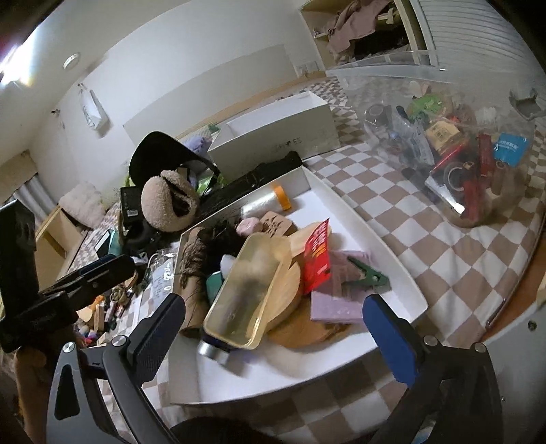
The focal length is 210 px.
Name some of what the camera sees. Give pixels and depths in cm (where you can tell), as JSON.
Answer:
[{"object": "clear plastic bin", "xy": [461, 143]}, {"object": "green clothespin", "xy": [369, 277], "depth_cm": 19.6}, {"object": "red packet", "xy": [317, 256], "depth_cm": 20.1}, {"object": "translucent yellow box", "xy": [242, 294], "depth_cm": 22.2}, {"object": "shallow white tray", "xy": [345, 219], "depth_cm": 27.5}]

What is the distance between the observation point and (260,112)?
618 mm

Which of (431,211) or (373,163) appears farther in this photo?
(373,163)

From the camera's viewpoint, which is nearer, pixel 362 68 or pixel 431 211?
pixel 362 68

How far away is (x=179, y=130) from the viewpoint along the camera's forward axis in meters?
1.132

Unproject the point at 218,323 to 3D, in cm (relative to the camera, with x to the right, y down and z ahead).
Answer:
(-5.4, 8.5, 18.5)

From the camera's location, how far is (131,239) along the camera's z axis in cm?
45.6

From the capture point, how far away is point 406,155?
281mm

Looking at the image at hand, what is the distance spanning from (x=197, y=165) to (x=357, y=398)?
0.612m

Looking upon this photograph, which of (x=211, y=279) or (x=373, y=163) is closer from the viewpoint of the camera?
(x=211, y=279)

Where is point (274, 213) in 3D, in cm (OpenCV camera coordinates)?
(-0.1, -3.4, 33.7)

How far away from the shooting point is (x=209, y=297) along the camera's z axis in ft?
0.905

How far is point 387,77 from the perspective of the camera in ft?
0.575

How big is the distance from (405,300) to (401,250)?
0.073 meters

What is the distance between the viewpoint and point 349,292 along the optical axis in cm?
19.7

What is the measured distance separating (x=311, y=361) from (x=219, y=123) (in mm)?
1366

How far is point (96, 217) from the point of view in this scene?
98.2 cm

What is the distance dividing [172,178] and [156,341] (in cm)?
46.2
